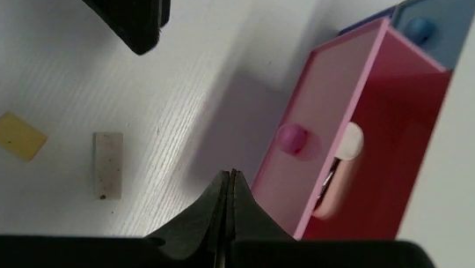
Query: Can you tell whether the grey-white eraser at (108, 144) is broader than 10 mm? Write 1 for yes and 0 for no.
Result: 1
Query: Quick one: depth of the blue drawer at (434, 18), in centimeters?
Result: 23.3
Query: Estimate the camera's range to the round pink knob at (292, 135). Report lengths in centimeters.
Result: 20.3
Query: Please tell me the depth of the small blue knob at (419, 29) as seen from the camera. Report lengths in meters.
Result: 0.236
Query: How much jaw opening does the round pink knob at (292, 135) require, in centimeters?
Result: 1.9
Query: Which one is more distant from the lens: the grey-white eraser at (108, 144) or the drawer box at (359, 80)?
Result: grey-white eraser
